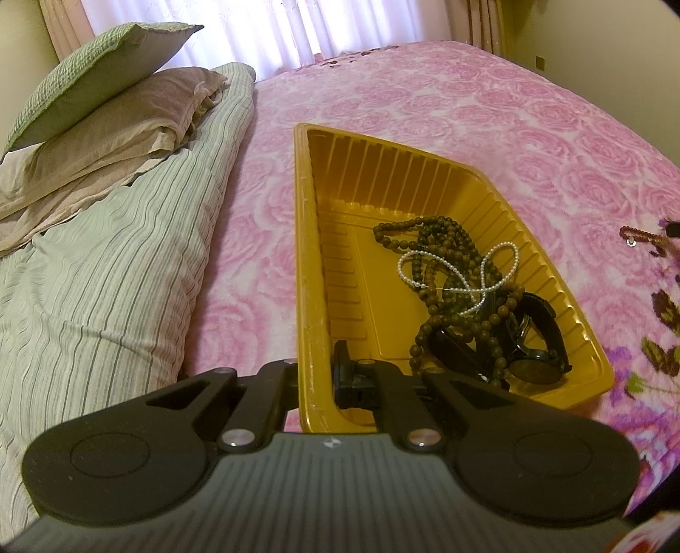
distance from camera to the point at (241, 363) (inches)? 10.8 inches
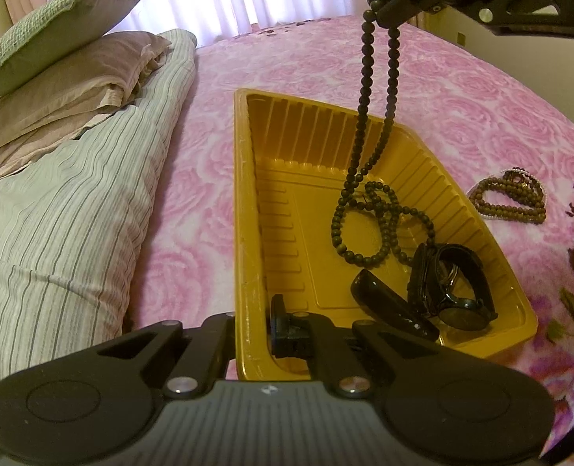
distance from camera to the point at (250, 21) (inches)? 56.8 inches
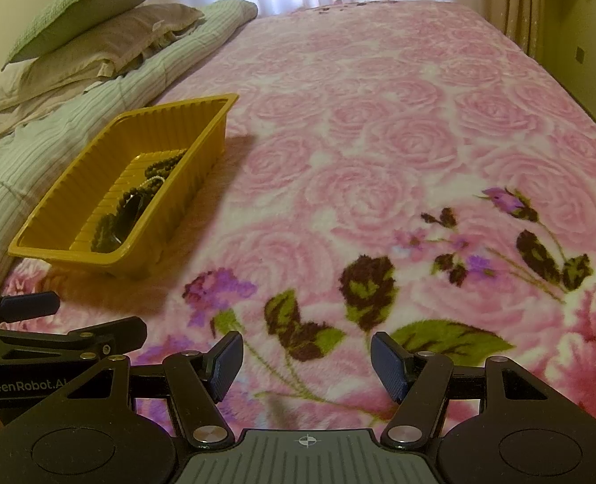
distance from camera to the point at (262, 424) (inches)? 6.9 inches
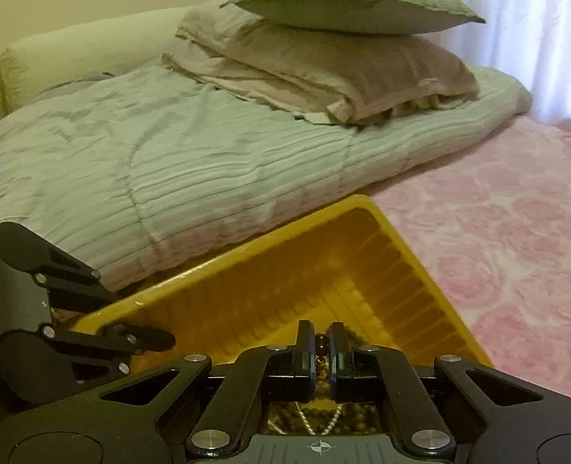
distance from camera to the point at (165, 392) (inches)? 2.8 inches
